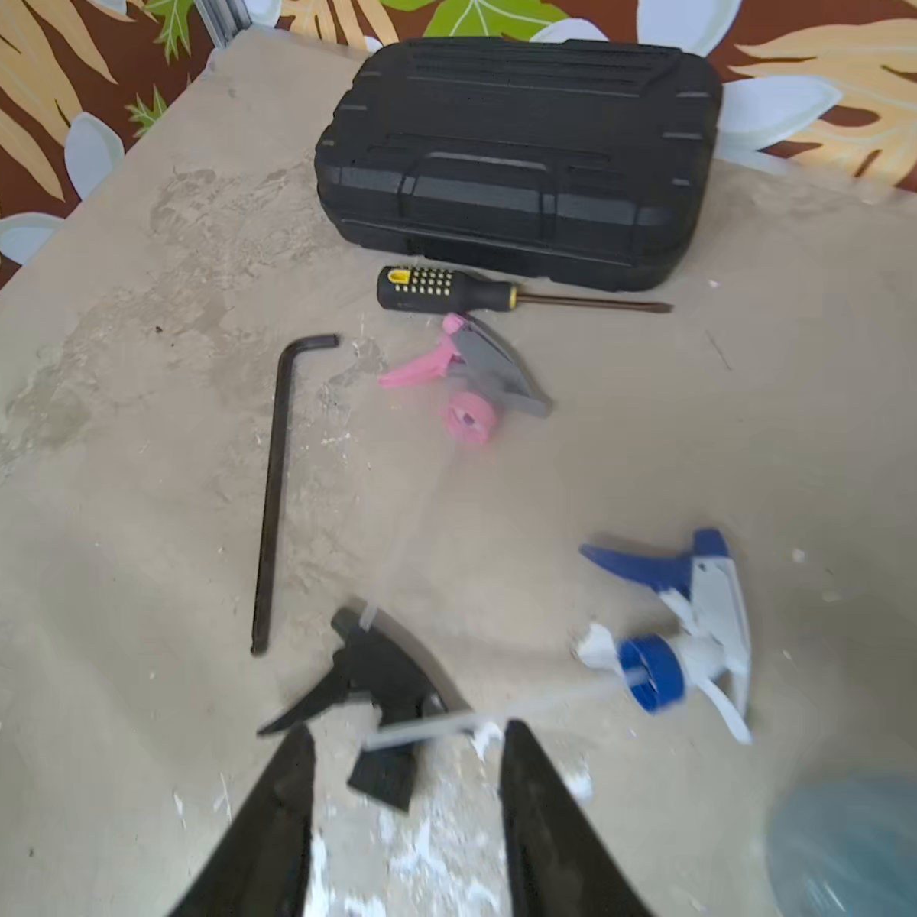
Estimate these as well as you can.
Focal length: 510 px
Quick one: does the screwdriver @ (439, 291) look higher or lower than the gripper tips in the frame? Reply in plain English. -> In the frame, the screwdriver @ (439, 291) appears higher than the gripper tips.
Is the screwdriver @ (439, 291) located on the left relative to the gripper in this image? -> no
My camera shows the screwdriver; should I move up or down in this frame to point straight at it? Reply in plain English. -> Judging by the wrist camera, the tool tip reaches alignment with the screwdriver by moving up.
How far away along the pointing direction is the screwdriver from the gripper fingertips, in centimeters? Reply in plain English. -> The forward offset of the screwdriver from the gripper's fingertips along the approach axis is 28.8 cm.
